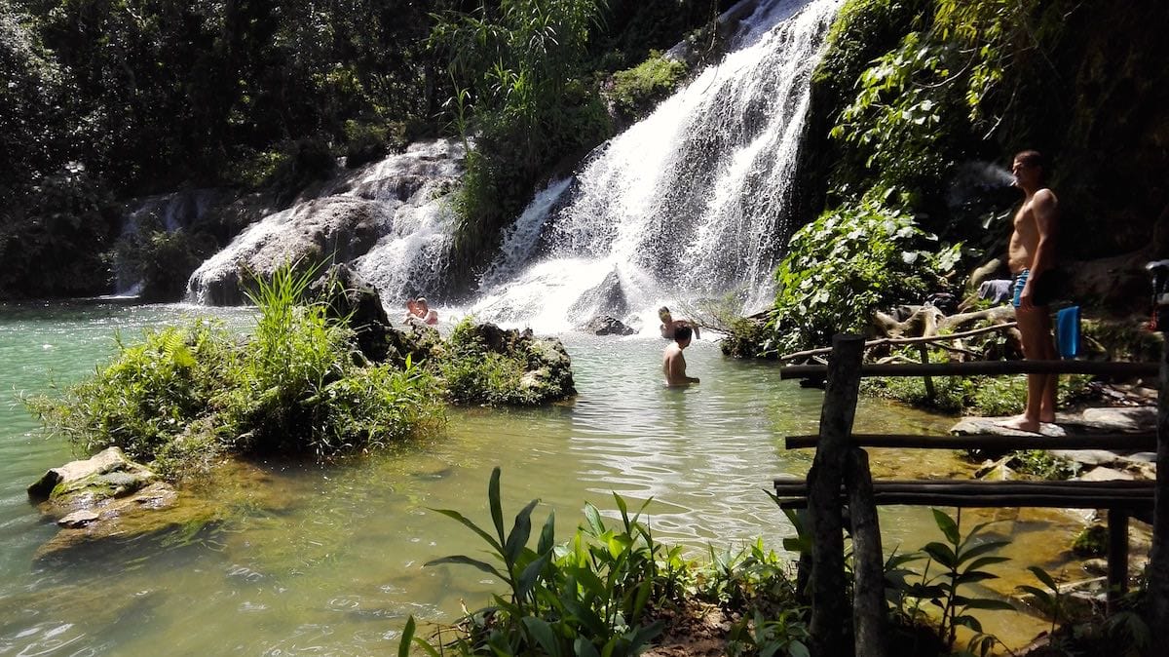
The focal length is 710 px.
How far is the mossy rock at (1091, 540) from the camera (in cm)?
338.7
